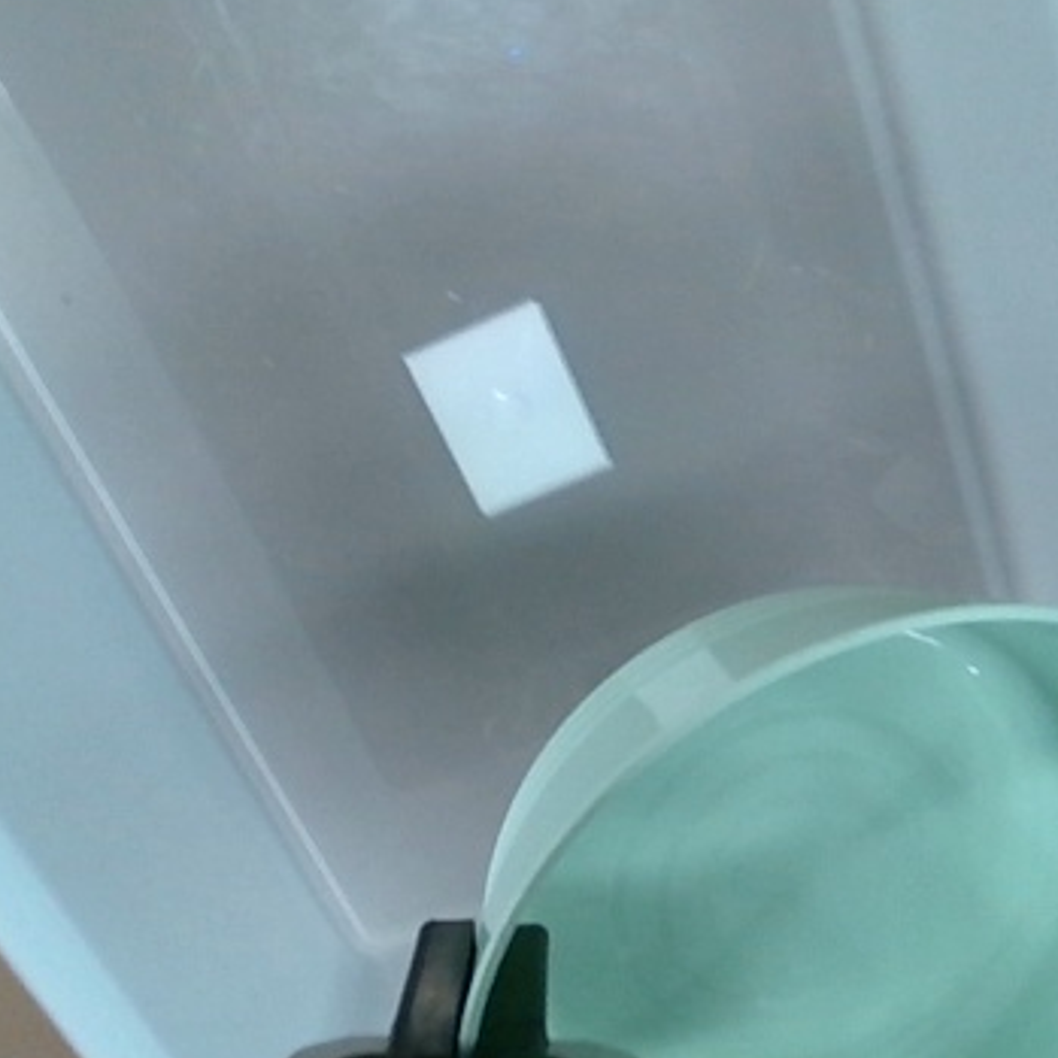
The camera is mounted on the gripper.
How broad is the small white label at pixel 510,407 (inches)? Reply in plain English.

From the image, the width of the small white label at pixel 510,407 is estimated at 1.4 in.

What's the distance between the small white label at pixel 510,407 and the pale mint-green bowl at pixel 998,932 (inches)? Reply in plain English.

Measured point to point, the small white label at pixel 510,407 and the pale mint-green bowl at pixel 998,932 are 6.3 in apart.

